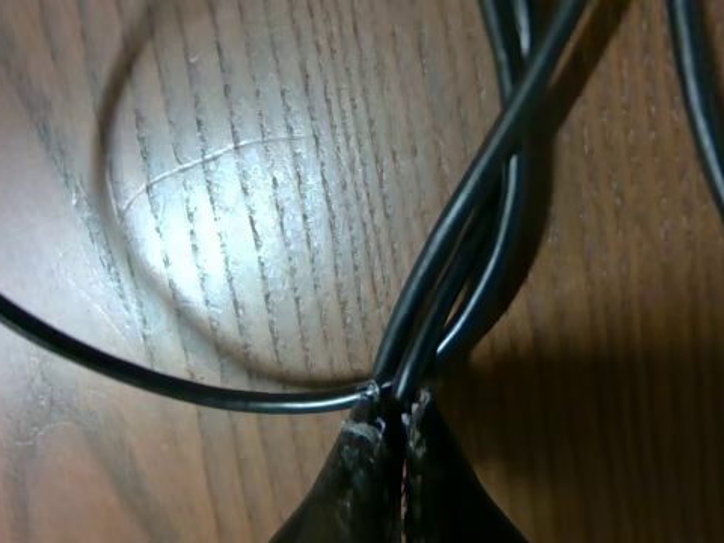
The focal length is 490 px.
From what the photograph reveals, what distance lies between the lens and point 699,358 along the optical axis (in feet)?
0.29

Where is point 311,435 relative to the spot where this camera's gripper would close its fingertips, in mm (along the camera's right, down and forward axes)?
(-16, 5, 24)

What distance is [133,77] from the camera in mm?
110

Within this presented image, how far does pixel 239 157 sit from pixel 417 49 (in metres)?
0.04

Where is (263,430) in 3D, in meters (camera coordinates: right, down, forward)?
(-0.024, 0.039, 0.122)

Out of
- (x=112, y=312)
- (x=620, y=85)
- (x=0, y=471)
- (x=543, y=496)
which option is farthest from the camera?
(x=0, y=471)

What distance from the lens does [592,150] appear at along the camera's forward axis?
8.7 cm

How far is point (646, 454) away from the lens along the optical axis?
0.10 metres

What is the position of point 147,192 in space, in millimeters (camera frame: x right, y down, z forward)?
(-50, -19, 116)

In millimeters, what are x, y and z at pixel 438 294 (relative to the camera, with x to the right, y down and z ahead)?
(15, 5, 99)

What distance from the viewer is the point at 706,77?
0.08 meters

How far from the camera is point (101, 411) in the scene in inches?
5.37

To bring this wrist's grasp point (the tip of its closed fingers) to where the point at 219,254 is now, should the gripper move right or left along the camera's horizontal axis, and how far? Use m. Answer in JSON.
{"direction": "left", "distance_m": 0.037}

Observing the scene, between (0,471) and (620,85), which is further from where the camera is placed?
(0,471)

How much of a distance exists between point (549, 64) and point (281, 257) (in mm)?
66

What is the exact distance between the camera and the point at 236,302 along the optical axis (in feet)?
0.38

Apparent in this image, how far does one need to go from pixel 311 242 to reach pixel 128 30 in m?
0.06

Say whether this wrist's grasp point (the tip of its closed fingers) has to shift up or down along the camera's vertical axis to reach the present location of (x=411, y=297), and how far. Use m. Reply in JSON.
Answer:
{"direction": "up", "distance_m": 0.029}

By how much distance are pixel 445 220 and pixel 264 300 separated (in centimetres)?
4.6

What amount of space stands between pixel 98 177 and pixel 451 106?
8.5 centimetres

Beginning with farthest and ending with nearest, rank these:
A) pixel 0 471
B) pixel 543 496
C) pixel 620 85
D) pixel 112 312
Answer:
pixel 0 471, pixel 112 312, pixel 543 496, pixel 620 85

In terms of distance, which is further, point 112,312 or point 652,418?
point 112,312

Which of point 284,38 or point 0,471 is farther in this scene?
point 0,471

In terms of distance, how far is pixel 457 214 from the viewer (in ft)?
0.30

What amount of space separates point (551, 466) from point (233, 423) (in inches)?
3.00

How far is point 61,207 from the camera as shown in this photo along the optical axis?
0.12m

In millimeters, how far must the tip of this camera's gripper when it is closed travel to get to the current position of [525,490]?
36
